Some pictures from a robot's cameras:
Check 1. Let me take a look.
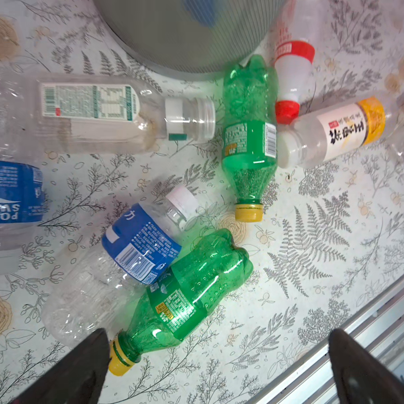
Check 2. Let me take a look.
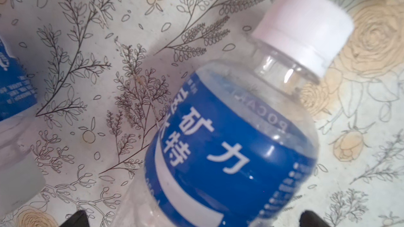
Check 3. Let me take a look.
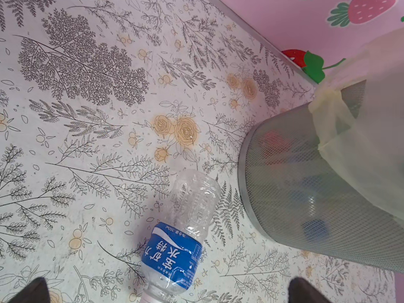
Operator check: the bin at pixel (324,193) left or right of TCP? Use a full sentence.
To reach the bin at pixel (324,193), the hand has to go right.
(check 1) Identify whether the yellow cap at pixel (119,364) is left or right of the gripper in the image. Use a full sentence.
With respect to the fingers, the yellow cap at pixel (119,364) is located on the left.
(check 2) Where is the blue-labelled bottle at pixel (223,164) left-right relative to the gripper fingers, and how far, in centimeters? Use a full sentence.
Taken left-right from the claw, the blue-labelled bottle at pixel (223,164) is located 0.9 cm right.
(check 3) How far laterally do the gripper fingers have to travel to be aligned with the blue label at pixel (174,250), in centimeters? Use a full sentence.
The lateral move that lines the hand up with the blue label at pixel (174,250) is 0.5 cm right.
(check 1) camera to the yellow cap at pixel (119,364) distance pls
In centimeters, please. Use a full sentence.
The range from the camera to the yellow cap at pixel (119,364) is 20.7 cm.
